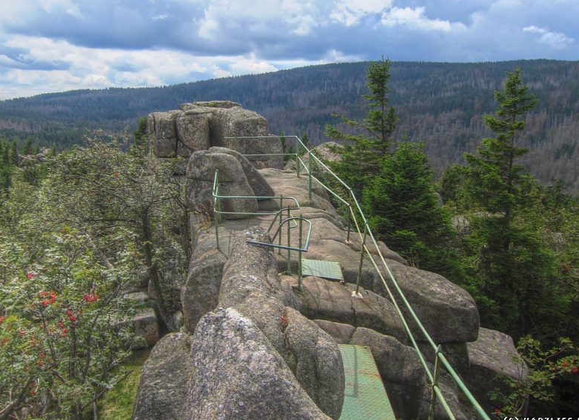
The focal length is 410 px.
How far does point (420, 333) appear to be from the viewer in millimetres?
9593

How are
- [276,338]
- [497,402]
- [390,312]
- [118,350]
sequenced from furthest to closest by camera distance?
[118,350], [497,402], [390,312], [276,338]

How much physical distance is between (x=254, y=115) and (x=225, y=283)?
16.0 metres

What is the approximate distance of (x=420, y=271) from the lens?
1058 cm

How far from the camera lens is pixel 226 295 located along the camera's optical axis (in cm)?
538

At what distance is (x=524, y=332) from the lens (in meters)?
19.3

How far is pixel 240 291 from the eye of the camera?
5457 millimetres

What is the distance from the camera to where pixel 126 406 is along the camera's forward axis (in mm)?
13816

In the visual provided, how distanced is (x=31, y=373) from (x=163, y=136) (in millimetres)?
15310

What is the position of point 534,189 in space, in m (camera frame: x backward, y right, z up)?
(-31.18, 18.66, 1.54)

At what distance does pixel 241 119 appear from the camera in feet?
67.0

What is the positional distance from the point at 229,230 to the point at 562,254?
19.2 metres

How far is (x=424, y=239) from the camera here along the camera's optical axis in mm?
17886

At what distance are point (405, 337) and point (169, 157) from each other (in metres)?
18.5

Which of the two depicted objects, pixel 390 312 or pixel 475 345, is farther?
pixel 475 345

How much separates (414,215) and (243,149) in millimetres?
8638

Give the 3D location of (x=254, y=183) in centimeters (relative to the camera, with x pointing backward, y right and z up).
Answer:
(-1305, -110, 83)

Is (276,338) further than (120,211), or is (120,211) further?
(120,211)

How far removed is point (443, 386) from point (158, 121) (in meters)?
20.2

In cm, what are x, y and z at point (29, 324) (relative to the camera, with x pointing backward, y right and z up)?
(-1086, -686, -301)

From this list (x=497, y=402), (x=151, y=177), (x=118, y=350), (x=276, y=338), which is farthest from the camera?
(x=151, y=177)

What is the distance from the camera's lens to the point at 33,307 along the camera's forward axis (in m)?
10.3

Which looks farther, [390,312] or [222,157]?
[222,157]
